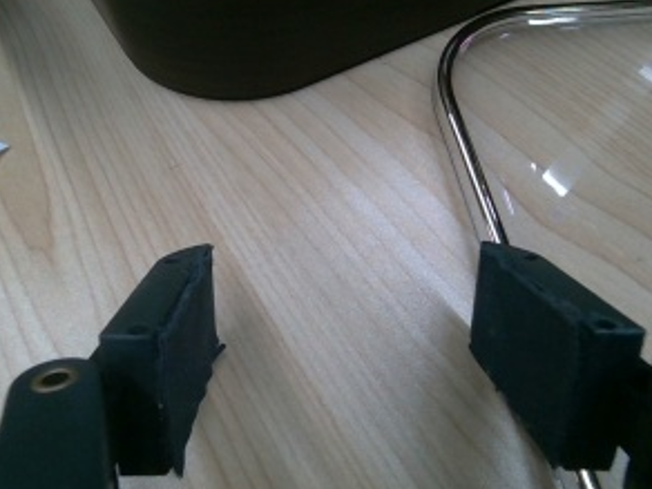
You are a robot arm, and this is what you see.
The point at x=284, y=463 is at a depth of 9 centimeters.
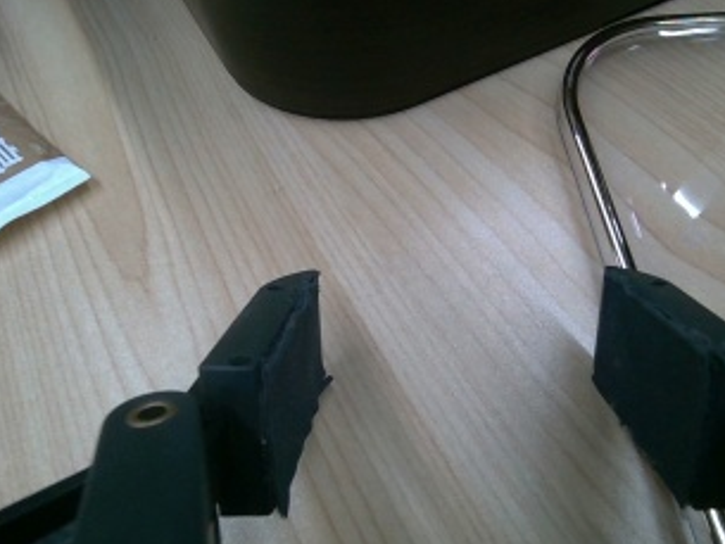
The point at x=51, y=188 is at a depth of 14 centimeters.
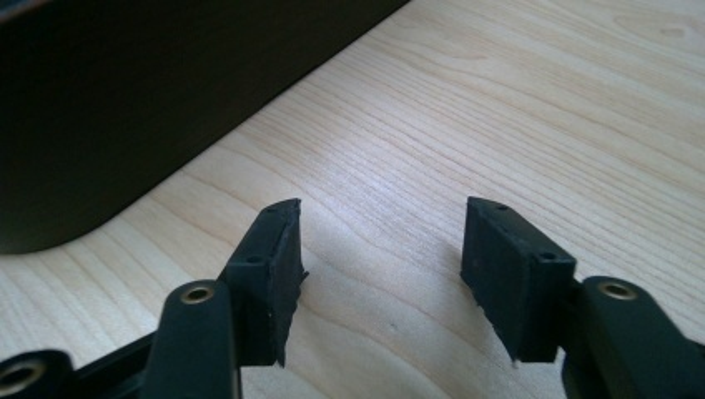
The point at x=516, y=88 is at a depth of 15 centimeters.
